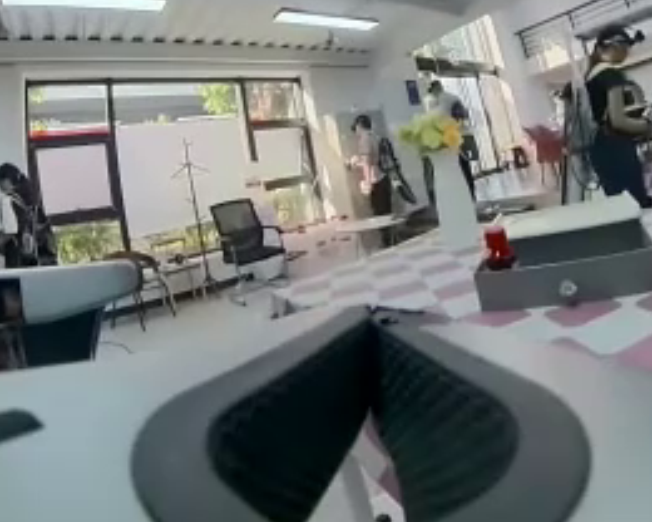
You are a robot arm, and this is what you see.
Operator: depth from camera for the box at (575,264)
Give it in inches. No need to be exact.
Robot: 17 in
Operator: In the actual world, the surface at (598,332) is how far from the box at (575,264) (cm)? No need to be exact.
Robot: 9 cm
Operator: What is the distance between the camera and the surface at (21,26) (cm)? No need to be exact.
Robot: 271 cm
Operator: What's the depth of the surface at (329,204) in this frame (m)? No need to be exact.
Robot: 4.88 m
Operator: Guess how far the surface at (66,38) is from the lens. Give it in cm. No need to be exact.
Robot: 319 cm
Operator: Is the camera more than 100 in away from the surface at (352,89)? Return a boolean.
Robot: true
